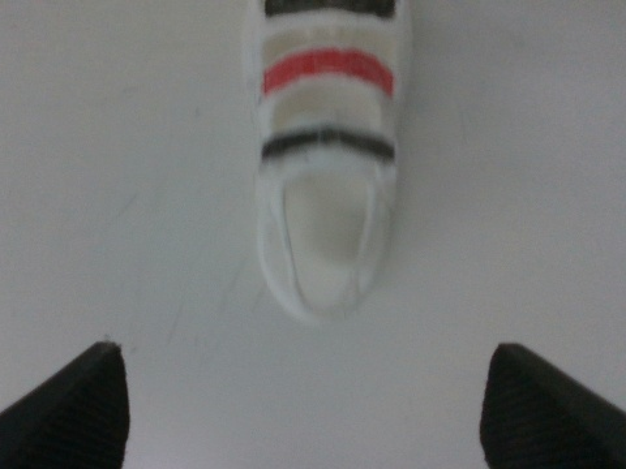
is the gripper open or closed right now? it's open, with the two dark fingers spread wide apart.
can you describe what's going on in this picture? a white shoe with red and dark stripes sits on a plain pale surface, partly cut off at the top of the view. two dark gripper fingers show at the bottom corners, and the picture is a bit blurry.
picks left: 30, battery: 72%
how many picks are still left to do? there are 30 picks left.
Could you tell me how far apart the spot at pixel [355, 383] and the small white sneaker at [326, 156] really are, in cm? Approx. 9.5 cm.
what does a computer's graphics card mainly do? renders images for the screen
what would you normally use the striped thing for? wearing on your foot
